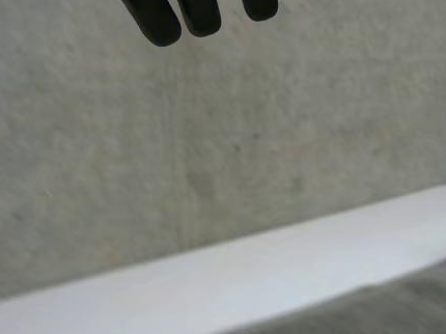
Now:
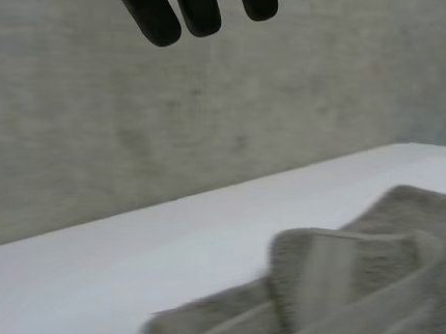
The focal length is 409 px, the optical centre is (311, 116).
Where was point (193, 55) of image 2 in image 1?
[255, 102]
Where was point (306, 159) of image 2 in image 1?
[359, 200]
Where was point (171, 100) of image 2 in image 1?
[234, 144]
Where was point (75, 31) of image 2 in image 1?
[153, 83]
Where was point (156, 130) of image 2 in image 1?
[220, 172]
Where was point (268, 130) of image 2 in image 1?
[323, 172]
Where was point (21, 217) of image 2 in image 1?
[101, 253]
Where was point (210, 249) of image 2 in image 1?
[274, 293]
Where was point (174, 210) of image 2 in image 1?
[236, 250]
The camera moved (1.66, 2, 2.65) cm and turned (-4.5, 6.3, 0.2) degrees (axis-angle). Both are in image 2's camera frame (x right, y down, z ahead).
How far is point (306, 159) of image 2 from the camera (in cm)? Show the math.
Match in image 1: (359, 200)
Lens distortion: small
Without the rotation = (359, 200) rotated by (4.5, -6.3, -0.2) degrees = (314, 166)
Parallax in x = 314 - 306 = 8 px, too small to triangulate
Depth by eye ≈ 82.1 cm
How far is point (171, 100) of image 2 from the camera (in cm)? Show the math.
Match in image 1: (234, 144)
Lens distortion: small
Without the rotation = (234, 144) rotated by (4.5, -6.3, -0.2) degrees = (187, 112)
Parallax in x = 187 - 171 = 16 px
Pixels from centre = 187 - 311 = -124 px
Depth = (focal length · move right - pixels from centre · move ahead) / parallax = (409 · 1.66 - (-124) · 2.65) / 16 = (678.94 - (-328.6)) / 16 = 1007.54 / 16 = 63.0 cm
